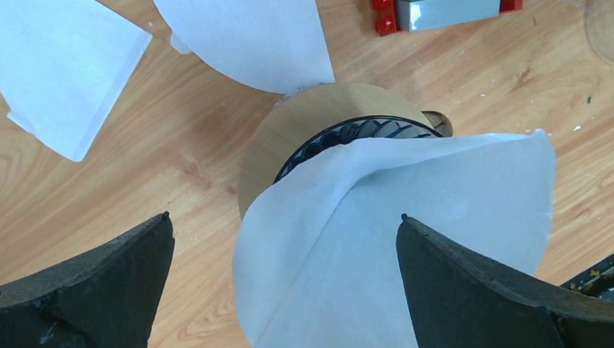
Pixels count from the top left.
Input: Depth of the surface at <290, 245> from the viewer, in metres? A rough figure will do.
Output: Roughly 0.14 metres
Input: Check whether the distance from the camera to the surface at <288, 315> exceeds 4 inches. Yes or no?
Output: Yes
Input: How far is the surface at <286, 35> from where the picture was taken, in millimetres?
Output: Roughly 295 millimetres
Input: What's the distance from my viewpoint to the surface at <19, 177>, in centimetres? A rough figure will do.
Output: Roughly 29 centimetres
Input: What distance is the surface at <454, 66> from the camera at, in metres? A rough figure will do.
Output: Roughly 0.32 metres
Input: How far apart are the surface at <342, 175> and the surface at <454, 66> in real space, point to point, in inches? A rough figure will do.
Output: Roughly 9 inches
